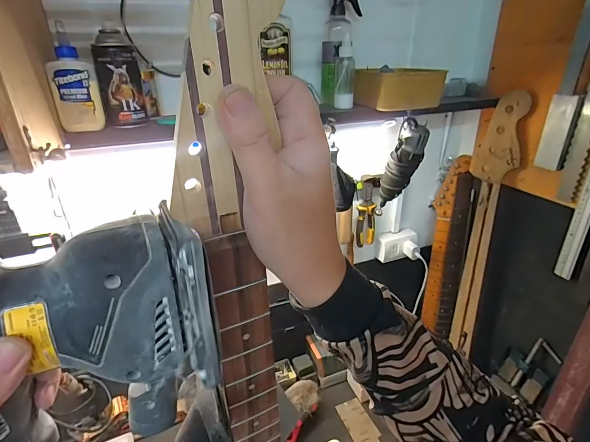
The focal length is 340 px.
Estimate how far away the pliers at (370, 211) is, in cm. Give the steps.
Edge pixels: (366, 175), (362, 247)
Actual size across the view ≈ 20.1 cm
Size in pixels = √((366 − 362)² + (247 − 175)²) = 72 px
Distance from the camera = focal length × actual size / size in pixels = 340 × 20.1 / 72 = 94.9 cm
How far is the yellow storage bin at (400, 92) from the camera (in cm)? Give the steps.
Edge pixels: (354, 89), (443, 89)
Actual size across the view ≈ 18.3 cm
Size in pixels = 443 − 354 = 89 px
Distance from the camera = focal length × actual size / size in pixels = 340 × 18.3 / 89 = 69.9 cm
